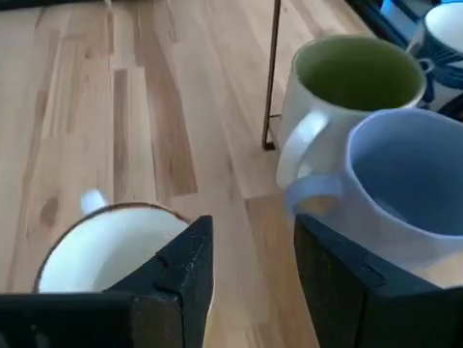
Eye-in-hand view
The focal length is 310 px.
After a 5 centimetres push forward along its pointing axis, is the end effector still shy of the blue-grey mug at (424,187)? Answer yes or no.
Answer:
yes
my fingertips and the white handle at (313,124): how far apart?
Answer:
approximately 12.3 centimetres
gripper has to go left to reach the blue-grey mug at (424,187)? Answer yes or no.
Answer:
no
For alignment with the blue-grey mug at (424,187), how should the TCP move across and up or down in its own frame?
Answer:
12.6 centimetres right, then 2.7 centimetres down
